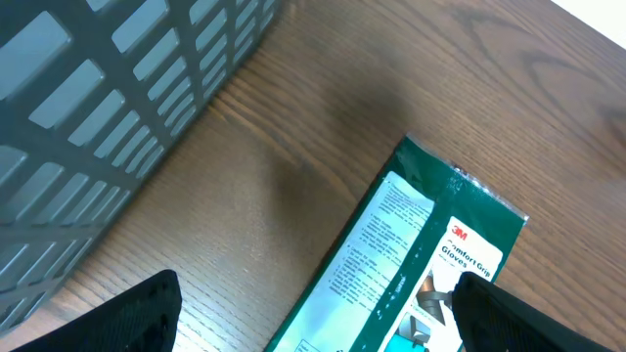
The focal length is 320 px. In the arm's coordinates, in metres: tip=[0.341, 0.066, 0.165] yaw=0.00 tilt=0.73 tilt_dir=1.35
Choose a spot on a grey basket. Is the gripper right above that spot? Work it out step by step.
Grey basket: pixel (115, 65)
Where the gripper would land: (272, 268)
Error right in the picture ≈ -0.072 m
Error up in the picture ≈ 0.078 m
Picture right, in the arm's axes = (cos(yaw), sin(yaw)) = (cos(0.00), sin(0.00)) = (1.000, 0.000)
Picture up, in the arm's axes = (-sin(yaw), cos(yaw)) = (0.000, 1.000)
Move = error right · picture right + error up · picture up = -0.072 · (1.000, 0.000) + 0.078 · (0.000, 1.000) = (-0.072, 0.078) m
Target = tip + move = (0.341, 0.066) + (-0.072, 0.078) = (0.269, 0.144) m
Length of the move = √((-0.072)² + 0.078²) = 0.106 m
Lined up (within 0.02 m)? 0.106 ≥ 0.02, so no
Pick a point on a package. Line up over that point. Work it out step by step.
Package: pixel (433, 229)
Where the gripper would land: (272, 268)
Error right in the picture ≈ 0.139 m
Error up in the picture ≈ 0.035 m
Picture right, in the arm's axes = (cos(yaw), sin(yaw)) = (cos(0.00), sin(0.00)) = (1.000, 0.000)
Picture up, in the arm's axes = (-sin(yaw), cos(yaw)) = (0.000, 1.000)
Move = error right · picture right + error up · picture up = 0.139 · (1.000, 0.000) + 0.035 · (0.000, 1.000) = (0.139, 0.035) m
Target = tip + move = (0.341, 0.066) + (0.139, 0.035) = (0.480, 0.101) m
Length of the move = √(0.139² + 0.035²) = 0.143 m
Lined up already (within 0.02 m)? 0.143 ≥ 0.02, so no
